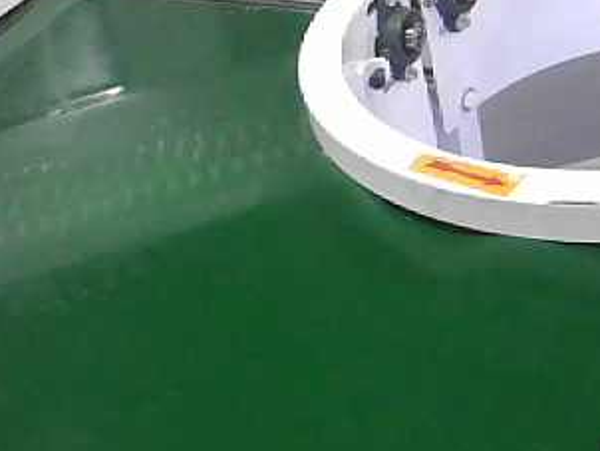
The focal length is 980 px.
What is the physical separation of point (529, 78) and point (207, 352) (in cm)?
66.3

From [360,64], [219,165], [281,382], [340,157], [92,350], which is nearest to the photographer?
[281,382]

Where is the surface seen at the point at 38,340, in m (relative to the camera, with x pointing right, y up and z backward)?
(-0.193, -0.085, -0.720)

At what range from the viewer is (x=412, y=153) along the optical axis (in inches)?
28.47

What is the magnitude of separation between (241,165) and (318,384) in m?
0.276

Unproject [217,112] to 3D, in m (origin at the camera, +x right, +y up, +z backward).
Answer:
(-0.078, 0.106, -0.925)

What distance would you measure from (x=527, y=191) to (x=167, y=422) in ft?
0.922

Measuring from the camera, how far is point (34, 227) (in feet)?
2.763

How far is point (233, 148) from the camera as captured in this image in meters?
0.868

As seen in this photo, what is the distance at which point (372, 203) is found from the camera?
2.464 feet

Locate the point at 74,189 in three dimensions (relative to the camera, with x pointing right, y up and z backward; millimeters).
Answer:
(-203, 32, -879)

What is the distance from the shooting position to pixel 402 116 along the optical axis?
3.334 feet

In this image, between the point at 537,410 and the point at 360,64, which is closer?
the point at 537,410

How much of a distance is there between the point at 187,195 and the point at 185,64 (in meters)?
0.245

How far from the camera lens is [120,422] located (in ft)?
2.077

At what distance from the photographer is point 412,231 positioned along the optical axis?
2.340 ft

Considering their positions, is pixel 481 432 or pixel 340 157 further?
pixel 340 157

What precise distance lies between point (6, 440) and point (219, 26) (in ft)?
1.880

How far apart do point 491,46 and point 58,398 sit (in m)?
0.686

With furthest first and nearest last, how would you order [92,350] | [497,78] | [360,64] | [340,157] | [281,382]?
[497,78] > [360,64] > [340,157] > [92,350] > [281,382]

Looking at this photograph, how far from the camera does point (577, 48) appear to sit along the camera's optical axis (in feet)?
3.806

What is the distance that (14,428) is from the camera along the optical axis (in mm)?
653

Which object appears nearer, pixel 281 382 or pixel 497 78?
pixel 281 382
